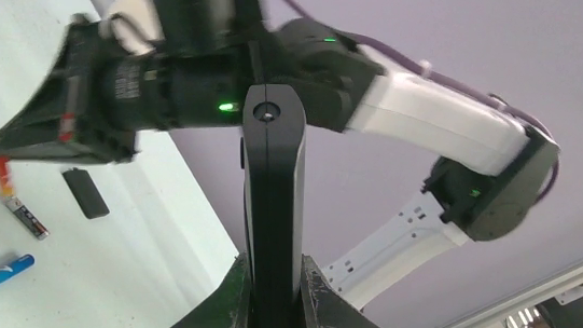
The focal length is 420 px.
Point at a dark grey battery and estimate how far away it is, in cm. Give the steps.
Location: (93, 206)
Edges: (72, 169), (99, 217)
Span in pixels = sqrt((99 - 72)^2 + (217 - 169)^2) = 55 px
Physical span ≈ 6.0 cm
Distance from the camera = focal length * physical span / span in pixels = 420 * 6.0 / 55 = 45.8 cm
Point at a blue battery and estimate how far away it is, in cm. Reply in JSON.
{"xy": [2, 274], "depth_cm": 30.6}
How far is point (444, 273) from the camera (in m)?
0.83
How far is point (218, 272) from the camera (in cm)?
67.6
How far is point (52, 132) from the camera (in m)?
0.31
